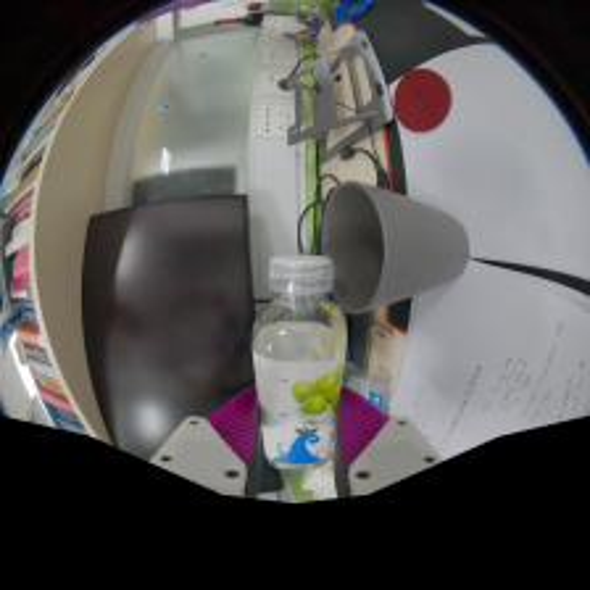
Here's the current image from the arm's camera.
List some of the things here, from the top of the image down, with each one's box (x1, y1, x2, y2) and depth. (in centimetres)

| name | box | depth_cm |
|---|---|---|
| white power outlet | [258, 103, 295, 137] | 36.7 |
| gray cup | [321, 182, 469, 313] | 10.3 |
| black monitor | [82, 195, 253, 458] | 31.2 |

